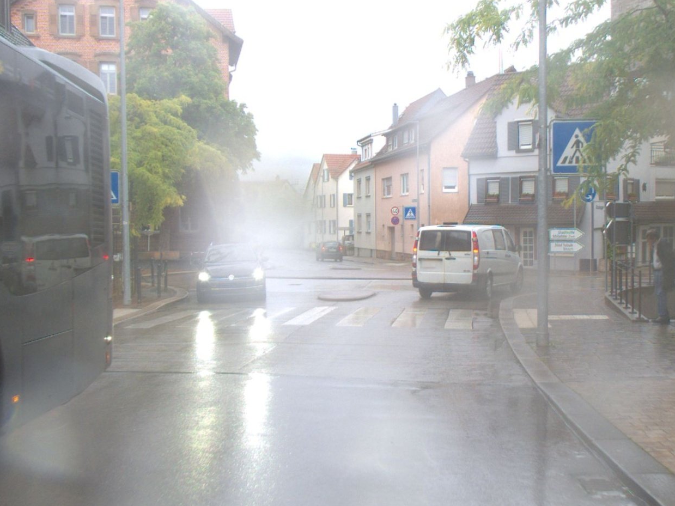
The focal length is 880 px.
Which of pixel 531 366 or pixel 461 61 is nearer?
pixel 531 366

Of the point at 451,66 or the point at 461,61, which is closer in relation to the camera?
the point at 451,66

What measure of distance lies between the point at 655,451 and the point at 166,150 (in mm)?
19647

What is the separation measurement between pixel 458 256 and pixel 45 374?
16.1 metres

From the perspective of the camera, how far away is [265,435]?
279 inches

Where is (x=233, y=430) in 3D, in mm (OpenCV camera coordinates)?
(-869, 1424, 7441)

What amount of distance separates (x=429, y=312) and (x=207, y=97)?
2720 cm

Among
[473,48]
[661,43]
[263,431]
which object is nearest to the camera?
[263,431]

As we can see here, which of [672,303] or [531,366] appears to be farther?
[672,303]

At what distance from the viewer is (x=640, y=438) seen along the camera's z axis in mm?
6593

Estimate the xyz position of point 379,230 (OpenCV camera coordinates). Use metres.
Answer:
(3.22, -1.66, 66.46)

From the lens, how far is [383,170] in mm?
65191

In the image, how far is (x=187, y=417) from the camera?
7809 mm

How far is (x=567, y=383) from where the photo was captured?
934cm

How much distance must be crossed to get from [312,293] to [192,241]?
27028 millimetres

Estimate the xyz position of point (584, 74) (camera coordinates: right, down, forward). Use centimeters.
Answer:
(432, -297, 1521)

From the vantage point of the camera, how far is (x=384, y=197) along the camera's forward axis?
64.7 meters

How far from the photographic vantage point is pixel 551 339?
1302cm

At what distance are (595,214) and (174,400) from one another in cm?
3566

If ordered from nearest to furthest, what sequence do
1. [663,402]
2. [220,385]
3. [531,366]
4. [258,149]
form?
[663,402]
[220,385]
[531,366]
[258,149]

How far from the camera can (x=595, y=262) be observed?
4141cm

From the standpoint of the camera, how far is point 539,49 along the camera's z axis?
12.9m

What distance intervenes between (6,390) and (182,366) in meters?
5.48
